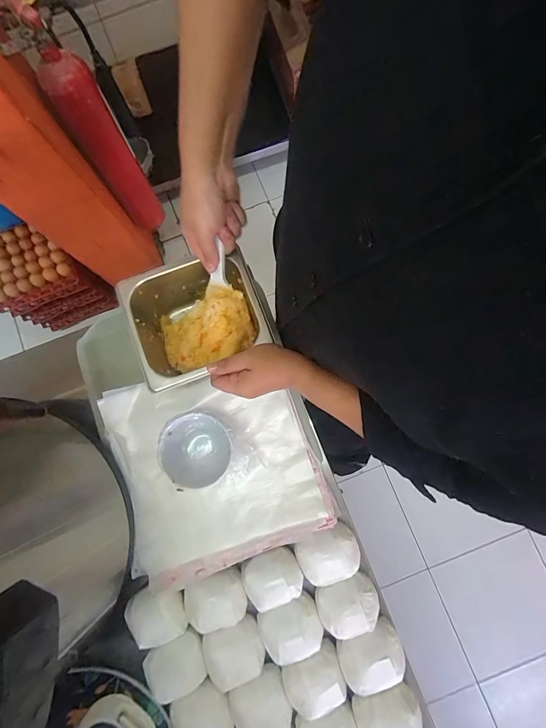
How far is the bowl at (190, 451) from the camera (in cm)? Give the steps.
Endpoints: (194, 412), (194, 489)
True size ≈ 10.9 cm
Size in the image = 489 - 412 = 77 px
Focal length ≈ 340 px
Distance from the camera = focal length · true size / size in the image = 340 · 10.9 / 77 = 48.1 cm
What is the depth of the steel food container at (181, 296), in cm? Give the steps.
Endpoints: (133, 342), (265, 298)
True size ≈ 20.0 cm
Size in the image = √((265 - 133)² + (342 - 298)²) = 139 px
Distance from the camera = focal length · true size / size in the image = 340 · 20.0 / 139 = 48.9 cm
